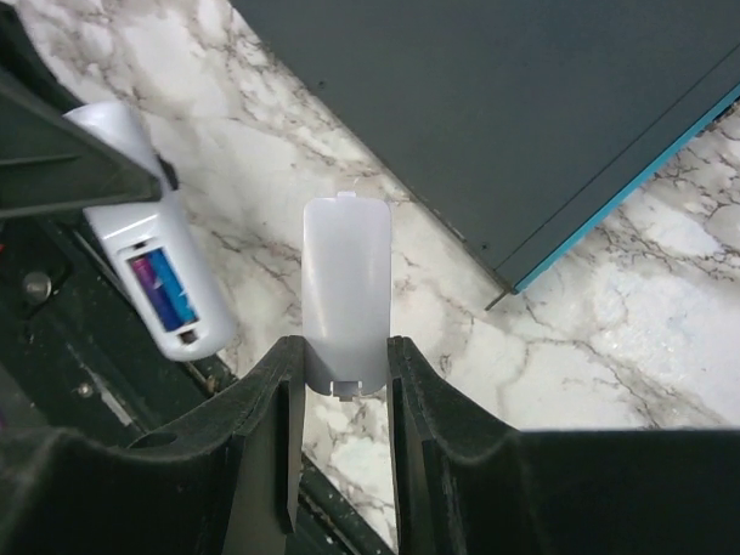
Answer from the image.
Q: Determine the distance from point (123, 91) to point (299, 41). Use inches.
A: 7
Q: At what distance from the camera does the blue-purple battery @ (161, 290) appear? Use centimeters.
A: 25
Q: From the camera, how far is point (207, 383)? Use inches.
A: 15
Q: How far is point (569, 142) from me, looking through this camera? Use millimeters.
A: 285
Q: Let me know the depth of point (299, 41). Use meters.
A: 0.33
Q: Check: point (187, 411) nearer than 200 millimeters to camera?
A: No.
